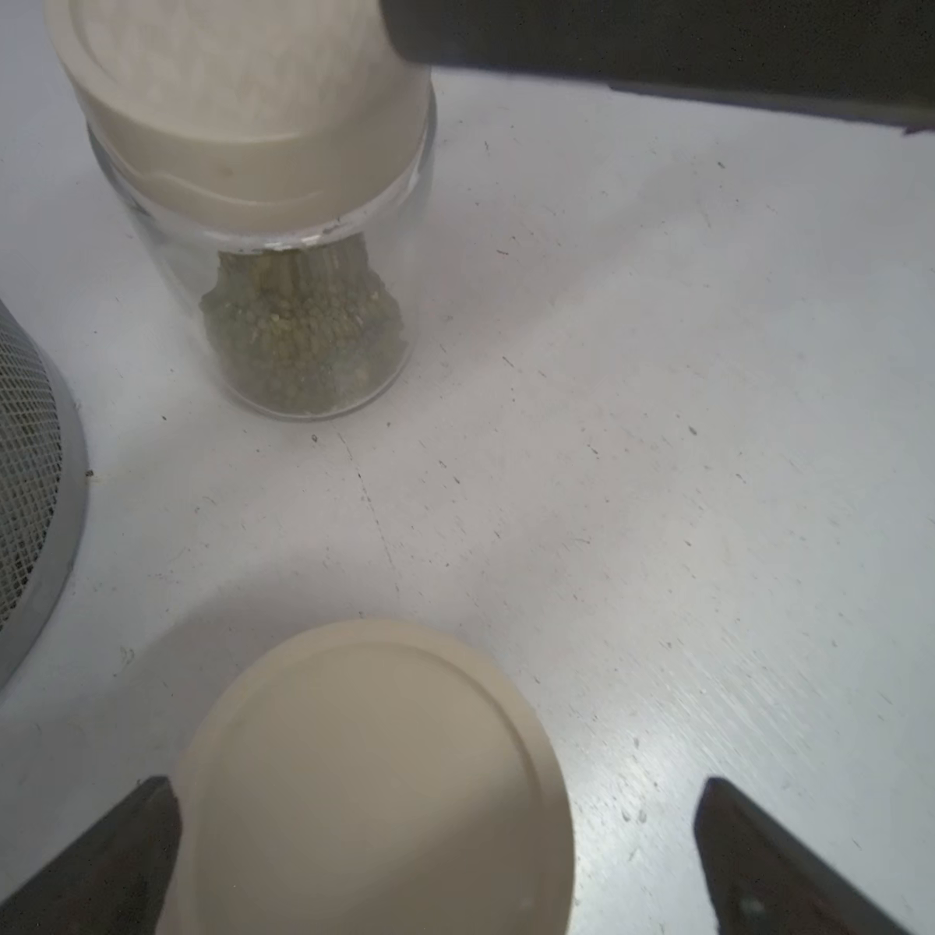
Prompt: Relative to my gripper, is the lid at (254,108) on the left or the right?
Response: Left, that's it.

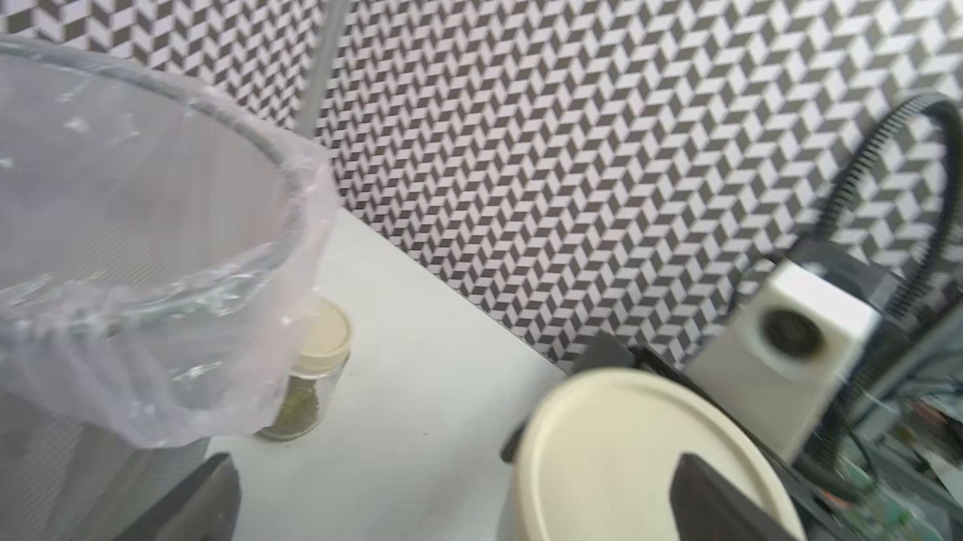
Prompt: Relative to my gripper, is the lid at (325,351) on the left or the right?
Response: Left, that's it.

